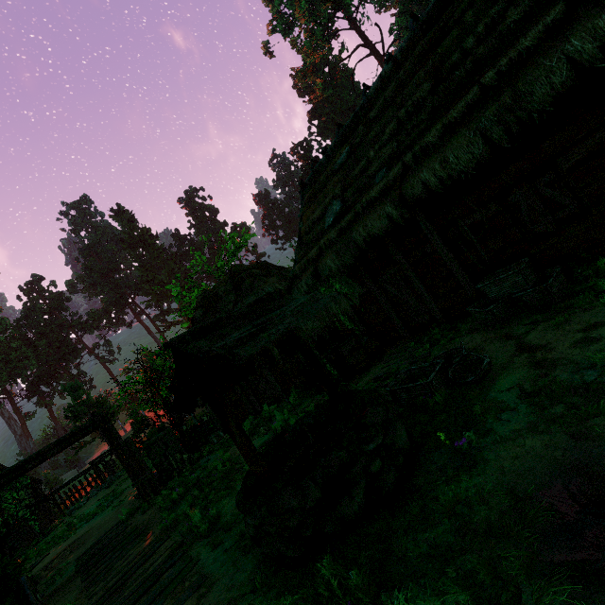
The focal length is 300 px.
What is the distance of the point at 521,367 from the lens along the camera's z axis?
434 cm

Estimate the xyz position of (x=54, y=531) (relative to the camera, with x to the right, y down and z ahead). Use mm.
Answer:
(-13932, 12871, 16984)

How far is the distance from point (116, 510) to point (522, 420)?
15.8 metres

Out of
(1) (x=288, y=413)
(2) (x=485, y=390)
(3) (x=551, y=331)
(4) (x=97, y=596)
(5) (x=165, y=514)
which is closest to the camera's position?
(2) (x=485, y=390)

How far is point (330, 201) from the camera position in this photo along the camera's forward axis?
11.5 metres

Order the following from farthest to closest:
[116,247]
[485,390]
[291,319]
[116,247]
[485,390]
[291,319]

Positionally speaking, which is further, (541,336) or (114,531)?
(114,531)

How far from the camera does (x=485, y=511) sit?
8.64 feet

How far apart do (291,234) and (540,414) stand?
2295 inches

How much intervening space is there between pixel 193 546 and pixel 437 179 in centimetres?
888

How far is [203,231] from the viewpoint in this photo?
57062 mm

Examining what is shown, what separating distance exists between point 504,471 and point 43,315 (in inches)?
2532

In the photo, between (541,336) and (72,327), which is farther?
(72,327)

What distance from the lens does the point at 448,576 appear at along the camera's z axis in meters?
2.30

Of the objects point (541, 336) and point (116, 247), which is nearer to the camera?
point (541, 336)

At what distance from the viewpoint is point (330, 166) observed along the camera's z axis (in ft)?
40.0

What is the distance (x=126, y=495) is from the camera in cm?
1442

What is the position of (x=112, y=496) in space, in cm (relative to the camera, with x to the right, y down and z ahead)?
(-1061, 1082, 1684)

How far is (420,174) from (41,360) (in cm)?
5423

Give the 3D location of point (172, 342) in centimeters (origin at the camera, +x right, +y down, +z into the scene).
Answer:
(-162, 50, 376)

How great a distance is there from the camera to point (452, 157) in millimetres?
6320

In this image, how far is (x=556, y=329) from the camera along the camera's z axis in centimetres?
470

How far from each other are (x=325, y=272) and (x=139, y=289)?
51.6 metres
